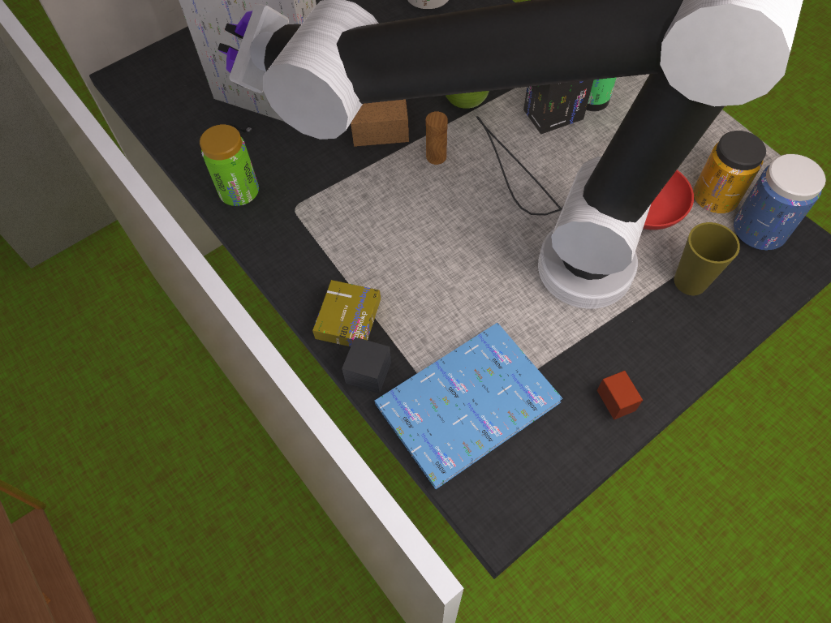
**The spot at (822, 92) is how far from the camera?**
I'd estimate 205.2 cm.

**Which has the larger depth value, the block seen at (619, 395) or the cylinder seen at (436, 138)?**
The more distant is the cylinder.

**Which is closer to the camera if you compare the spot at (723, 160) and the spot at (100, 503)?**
The nearer one is the spot at (723, 160).

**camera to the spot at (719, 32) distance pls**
I'd estimate 59.5 cm.

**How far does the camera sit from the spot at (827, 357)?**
It's 163.7 cm away.

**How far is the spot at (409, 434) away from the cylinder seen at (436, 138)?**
The distance is about 46.6 cm.

